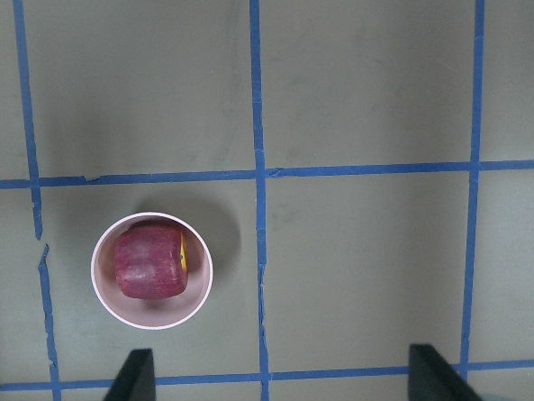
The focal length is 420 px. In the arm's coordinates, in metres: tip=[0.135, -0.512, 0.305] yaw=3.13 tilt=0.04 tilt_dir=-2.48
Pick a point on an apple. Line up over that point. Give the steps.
Apple: at (150, 251)
Spot straight below the gripper: (253, 236)
Gap right in the image ≈ -0.100 m
Gap up in the image ≈ -0.003 m
Image right, in the arm's axes = (cos(yaw), sin(yaw)) = (cos(3.13), sin(3.13)) = (-1.000, 0.012)
Image up, in the arm's axes = (-sin(yaw), cos(yaw)) = (-0.012, -1.000)
Move = gap right × image right + gap up × image up = -0.100 × (-1.000, 0.012) + (-0.003) × (-0.012, -1.000) = (0.100, 0.002) m
New position = tip + move = (0.135, -0.512) + (0.100, 0.002) = (0.235, -0.510) m
Distance to move = √(0.100² + 0.002²) = 0.100 m
Lined up already (within 0.02 m)? 0.100 ≥ 0.02, so no
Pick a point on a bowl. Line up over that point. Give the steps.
Bowl: at (139, 313)
Spot straight below the gripper: (253, 236)
Gap right in the image ≈ -0.120 m
Gap up in the image ≈ -0.072 m
Image right, in the arm's axes = (cos(yaw), sin(yaw)) = (cos(3.13), sin(3.13)) = (-1.000, 0.012)
Image up, in the arm's axes = (-sin(yaw), cos(yaw)) = (-0.012, -1.000)
Move = gap right × image right + gap up × image up = -0.120 × (-1.000, 0.012) + (-0.072) × (-0.012, -1.000) = (0.121, 0.071) m
New position = tip + move = (0.135, -0.512) + (0.121, 0.071) = (0.256, -0.441) m
Distance to move = √(0.121² + 0.071²) = 0.140 m
Lined up already (within 0.02 m)? 0.140 ≥ 0.02, so no
